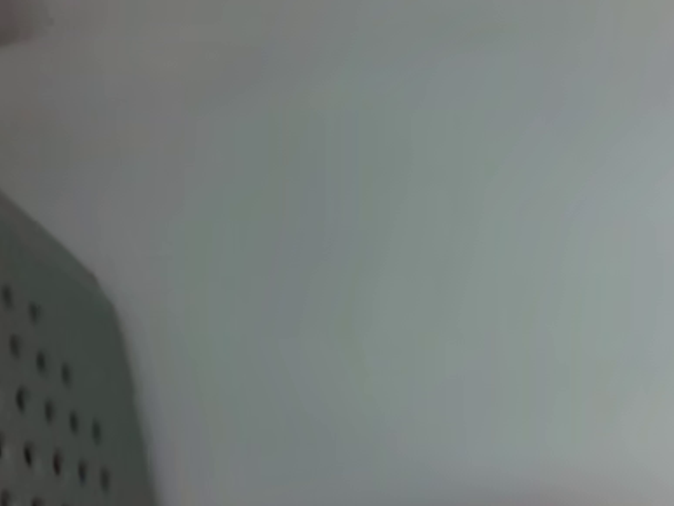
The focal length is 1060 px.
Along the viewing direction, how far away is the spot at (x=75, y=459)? 7.8 inches
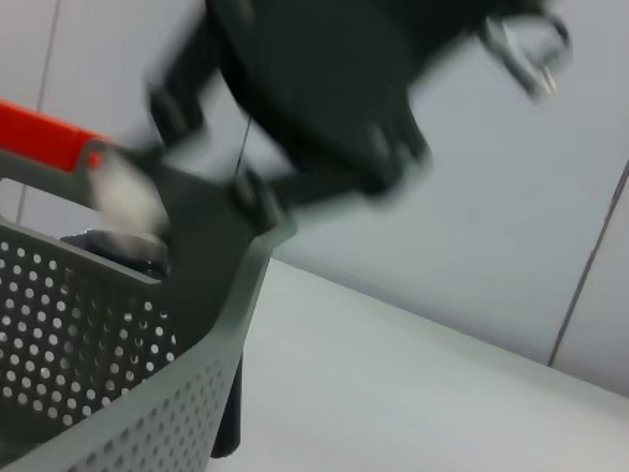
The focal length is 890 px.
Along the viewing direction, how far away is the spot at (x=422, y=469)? 24.5 inches
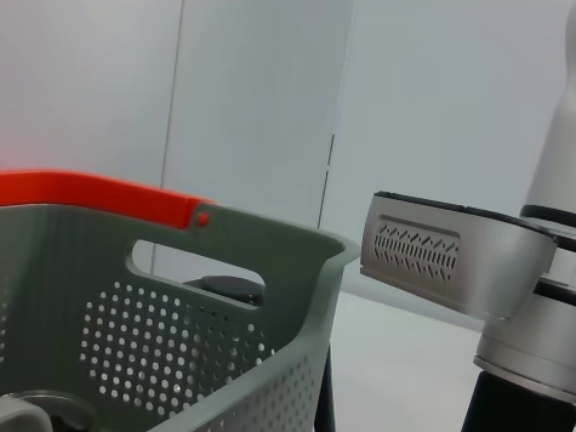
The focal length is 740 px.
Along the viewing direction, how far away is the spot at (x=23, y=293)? 20.5 inches
